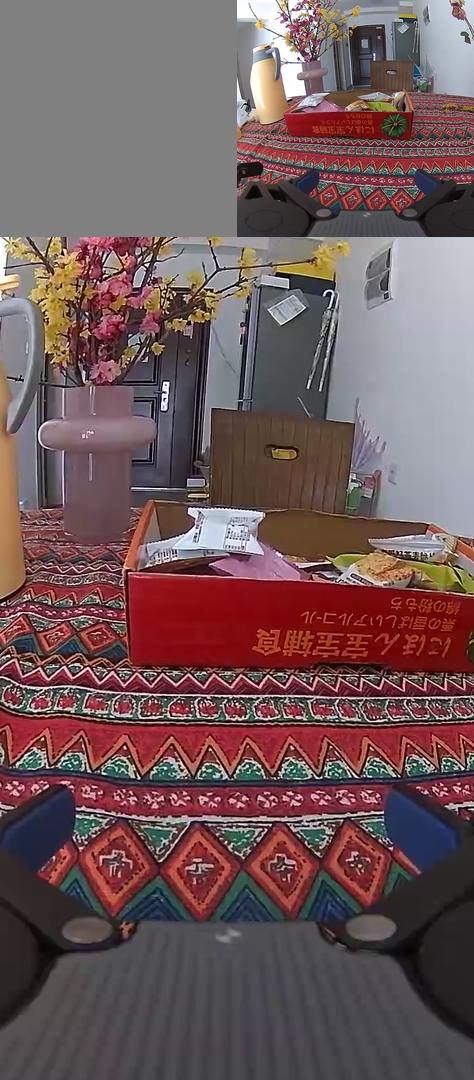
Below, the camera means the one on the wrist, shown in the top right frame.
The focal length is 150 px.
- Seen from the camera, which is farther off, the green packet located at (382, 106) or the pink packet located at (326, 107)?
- The pink packet
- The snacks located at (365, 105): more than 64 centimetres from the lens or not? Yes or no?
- No
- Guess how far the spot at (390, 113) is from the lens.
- Approximately 29.6 centimetres
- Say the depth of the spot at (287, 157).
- Approximately 29.8 centimetres
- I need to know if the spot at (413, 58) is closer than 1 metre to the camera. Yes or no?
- No
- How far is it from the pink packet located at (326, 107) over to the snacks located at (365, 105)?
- Approximately 11.8 centimetres
